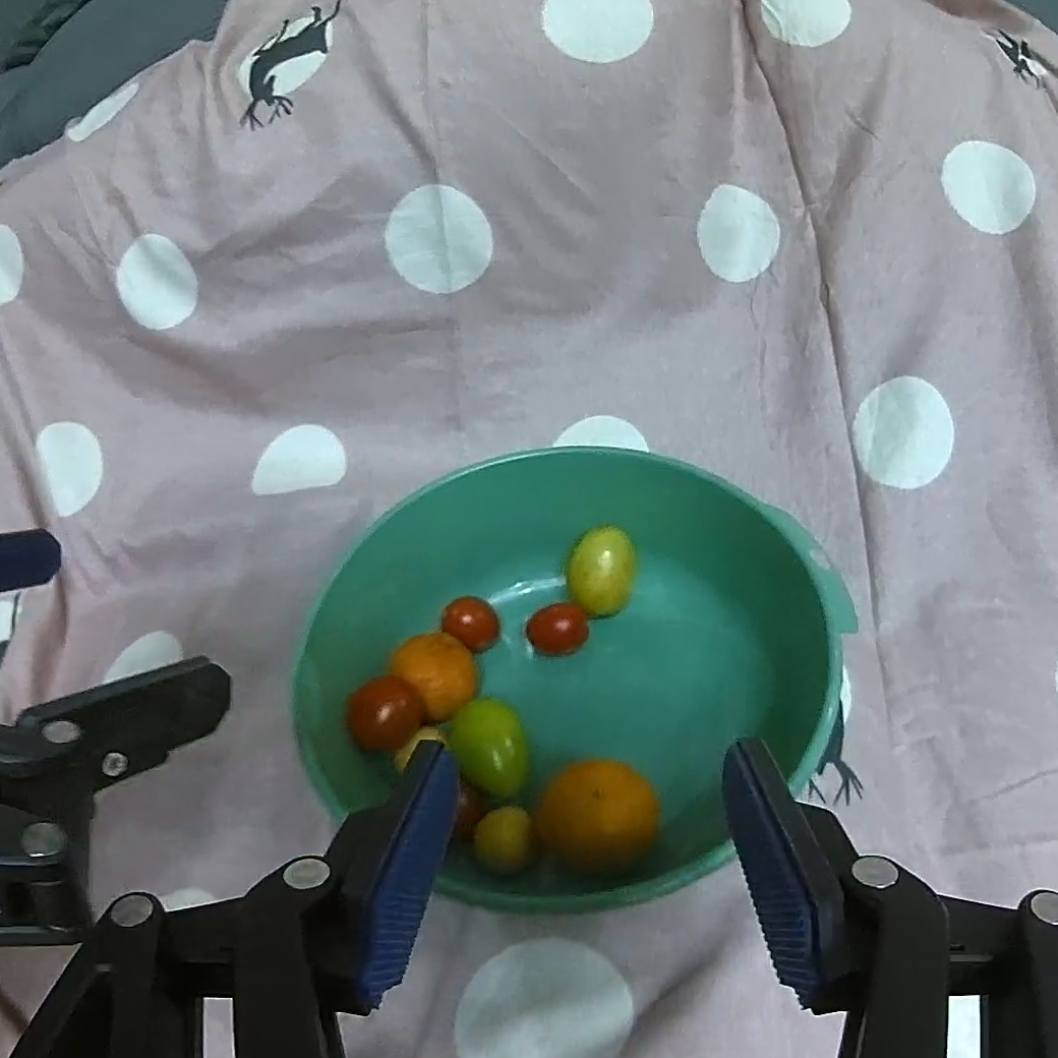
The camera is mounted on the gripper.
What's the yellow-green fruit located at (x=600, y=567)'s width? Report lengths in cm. 3.4 centimetres
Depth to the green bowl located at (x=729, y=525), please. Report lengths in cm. 27.1 centimetres
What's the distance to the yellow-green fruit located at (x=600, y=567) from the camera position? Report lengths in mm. 295 millimetres
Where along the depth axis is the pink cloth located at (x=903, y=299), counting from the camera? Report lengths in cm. 32.8 centimetres
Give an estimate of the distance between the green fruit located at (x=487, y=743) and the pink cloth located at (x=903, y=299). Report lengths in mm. 349 millimetres
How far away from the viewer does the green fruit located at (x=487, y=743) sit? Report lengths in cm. 24.8 centimetres
